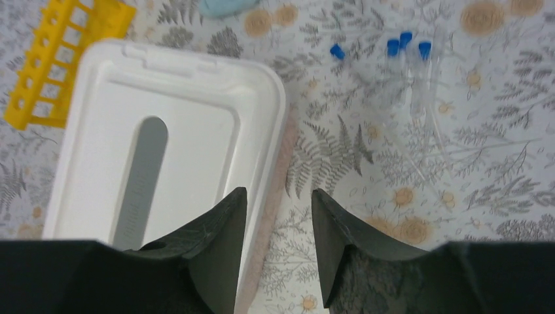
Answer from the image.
the spot at pixel (371, 165) camera range (cm)	33
camera depth of the spot at pixel (45, 37) (cm)	39
relative depth the spot at pixel (537, 33) wrt the spot at pixel (131, 153) (cm)	4
camera range to the spot at pixel (317, 280) (cm)	35
depth of the spot at pixel (466, 81) (cm)	30
range the spot at pixel (317, 280) to the spot at pixel (466, 81) (cm)	28
